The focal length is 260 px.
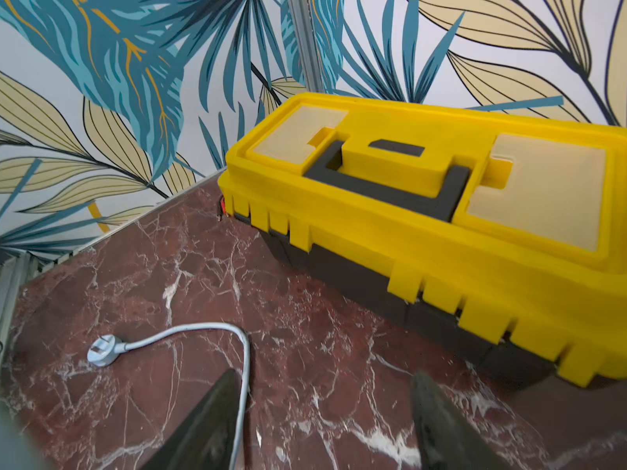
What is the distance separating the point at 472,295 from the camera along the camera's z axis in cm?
16.6

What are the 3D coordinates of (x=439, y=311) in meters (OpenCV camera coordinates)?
(0.090, 0.050, 0.185)

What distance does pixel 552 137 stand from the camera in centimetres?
20.1

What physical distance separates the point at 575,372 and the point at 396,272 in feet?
0.360

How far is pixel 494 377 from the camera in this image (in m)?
0.263

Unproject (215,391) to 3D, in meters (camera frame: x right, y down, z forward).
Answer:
(-0.030, 0.044, 0.082)

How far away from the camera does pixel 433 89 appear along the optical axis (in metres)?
0.409

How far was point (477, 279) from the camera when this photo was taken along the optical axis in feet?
0.537

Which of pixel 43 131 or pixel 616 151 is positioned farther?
pixel 43 131

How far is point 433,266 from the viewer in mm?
178

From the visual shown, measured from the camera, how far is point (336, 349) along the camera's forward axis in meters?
0.317

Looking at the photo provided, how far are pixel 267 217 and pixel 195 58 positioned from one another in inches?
18.06

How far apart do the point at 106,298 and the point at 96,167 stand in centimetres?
27.0

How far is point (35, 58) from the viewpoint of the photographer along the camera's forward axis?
43.0 centimetres

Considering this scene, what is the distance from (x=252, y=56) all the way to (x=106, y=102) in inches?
11.85

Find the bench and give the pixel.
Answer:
(204, 284)

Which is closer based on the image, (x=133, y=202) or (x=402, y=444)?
(x=402, y=444)

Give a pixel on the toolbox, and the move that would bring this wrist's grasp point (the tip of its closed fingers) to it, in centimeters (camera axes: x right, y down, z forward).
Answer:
(482, 252), offset (9.8, -4.0, 5.9)

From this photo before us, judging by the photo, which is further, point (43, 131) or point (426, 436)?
point (43, 131)
